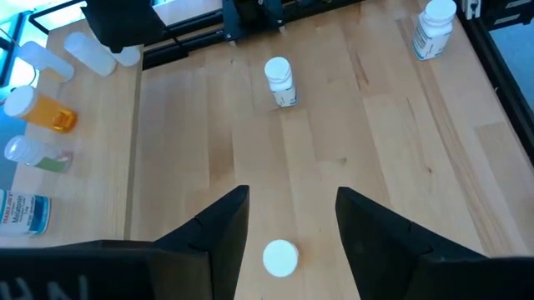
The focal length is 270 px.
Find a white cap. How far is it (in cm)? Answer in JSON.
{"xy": [280, 252], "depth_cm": 34.4}
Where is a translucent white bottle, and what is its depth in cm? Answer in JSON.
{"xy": [435, 26], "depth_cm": 39.1}
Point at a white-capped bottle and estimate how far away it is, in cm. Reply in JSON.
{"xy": [279, 74], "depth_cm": 41.3}
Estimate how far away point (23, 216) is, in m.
0.320
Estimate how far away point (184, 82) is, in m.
0.566
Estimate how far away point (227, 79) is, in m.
0.540
